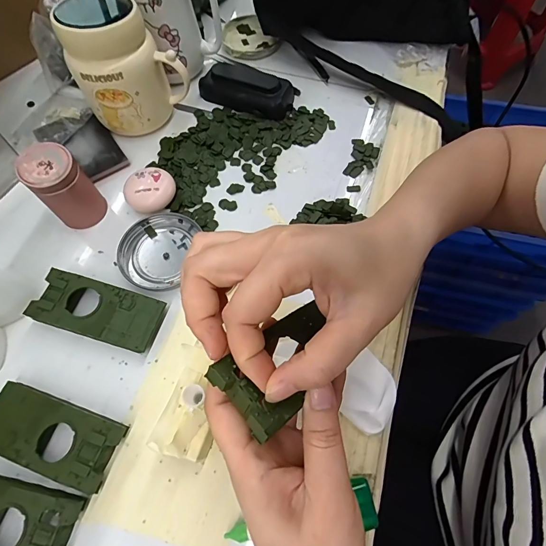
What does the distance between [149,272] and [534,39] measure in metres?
2.133

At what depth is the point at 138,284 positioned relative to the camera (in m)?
0.318

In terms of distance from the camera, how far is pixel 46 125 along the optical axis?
0.398m

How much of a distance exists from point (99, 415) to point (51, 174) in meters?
0.200

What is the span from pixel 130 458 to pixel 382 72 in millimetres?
487

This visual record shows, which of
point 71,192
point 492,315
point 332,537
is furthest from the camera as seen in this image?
point 492,315

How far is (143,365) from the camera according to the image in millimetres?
292

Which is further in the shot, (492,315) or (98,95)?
(492,315)

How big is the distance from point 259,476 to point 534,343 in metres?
0.294

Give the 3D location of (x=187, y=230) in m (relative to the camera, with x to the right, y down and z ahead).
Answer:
(-0.083, -0.041, 0.347)

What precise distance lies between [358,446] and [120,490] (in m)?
0.178

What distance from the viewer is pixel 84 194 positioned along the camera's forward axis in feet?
1.085

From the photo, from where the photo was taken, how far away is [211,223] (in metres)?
0.349

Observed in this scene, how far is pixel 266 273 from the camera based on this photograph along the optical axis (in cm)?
15.9

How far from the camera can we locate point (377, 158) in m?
0.377

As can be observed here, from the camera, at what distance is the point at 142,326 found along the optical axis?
0.961ft

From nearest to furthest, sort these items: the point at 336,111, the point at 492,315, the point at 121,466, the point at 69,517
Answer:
the point at 69,517, the point at 121,466, the point at 336,111, the point at 492,315

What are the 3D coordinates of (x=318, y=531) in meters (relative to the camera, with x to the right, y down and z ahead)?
(0.021, 0.117, 0.155)

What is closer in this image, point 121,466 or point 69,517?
point 69,517

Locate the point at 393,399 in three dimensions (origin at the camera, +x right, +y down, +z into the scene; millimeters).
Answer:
(92, 97, 260)

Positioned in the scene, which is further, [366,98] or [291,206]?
[366,98]

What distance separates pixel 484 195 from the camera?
26.7 cm

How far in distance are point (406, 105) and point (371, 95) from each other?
4.4cm
